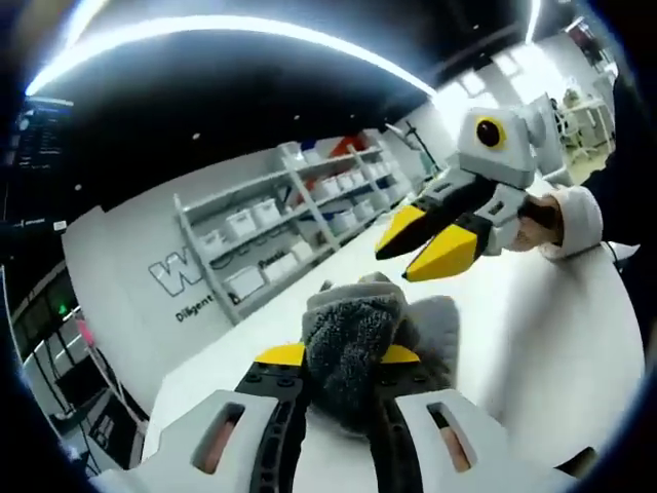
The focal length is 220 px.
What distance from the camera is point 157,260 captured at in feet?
6.455

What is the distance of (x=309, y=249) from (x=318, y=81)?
2452mm

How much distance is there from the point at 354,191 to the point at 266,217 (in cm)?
229.5

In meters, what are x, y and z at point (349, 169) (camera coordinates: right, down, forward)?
(0.352, -1.551, 4.282)

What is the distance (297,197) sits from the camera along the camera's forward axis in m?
3.373

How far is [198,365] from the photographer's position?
61.7cm

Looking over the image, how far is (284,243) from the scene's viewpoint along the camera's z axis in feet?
10.051

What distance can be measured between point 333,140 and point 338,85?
162.3 cm

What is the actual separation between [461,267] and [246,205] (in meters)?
3.045

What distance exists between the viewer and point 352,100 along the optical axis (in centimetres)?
339.0

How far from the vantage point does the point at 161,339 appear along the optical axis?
1711 mm

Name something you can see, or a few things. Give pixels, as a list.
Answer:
- white wall (134, 247)

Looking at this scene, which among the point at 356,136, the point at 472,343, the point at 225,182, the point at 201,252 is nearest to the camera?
the point at 472,343

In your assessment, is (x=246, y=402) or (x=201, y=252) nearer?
(x=246, y=402)

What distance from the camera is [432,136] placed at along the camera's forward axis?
4.640 meters

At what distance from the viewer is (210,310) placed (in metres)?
2.234

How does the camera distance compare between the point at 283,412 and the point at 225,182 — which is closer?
the point at 283,412

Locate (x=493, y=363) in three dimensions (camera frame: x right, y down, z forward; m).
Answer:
(0.152, 0.111, 0.140)
